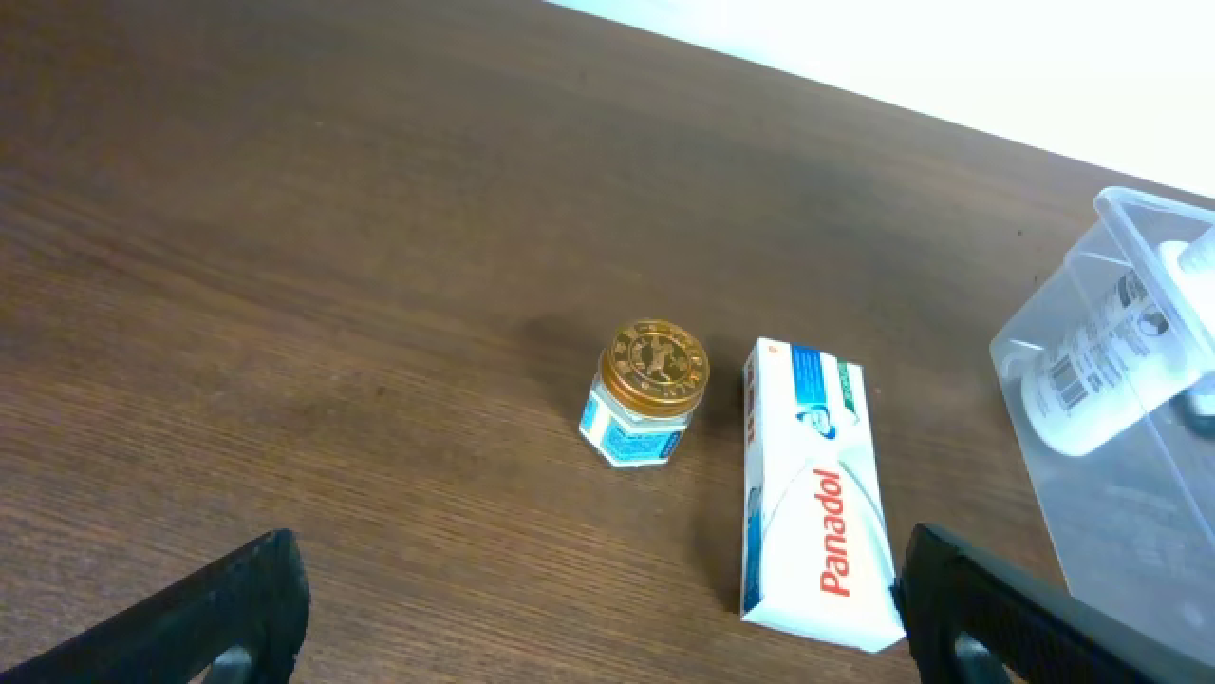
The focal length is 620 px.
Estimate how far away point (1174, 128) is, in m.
0.54
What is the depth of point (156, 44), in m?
0.38
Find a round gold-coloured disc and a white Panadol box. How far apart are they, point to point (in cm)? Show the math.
Round gold-coloured disc: at (655, 360), depth ≈ 22.5 cm
White Panadol box: at (817, 548), depth ≈ 21.6 cm
Offset across the image ≈ 8.7 cm
Depth offset = 22.5 - 21.6 = 0.9 cm
Total distance = √(offset across the image² + depth offset²) = √(8.7² + 0.9²) = 8.7 cm
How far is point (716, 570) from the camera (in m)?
0.23
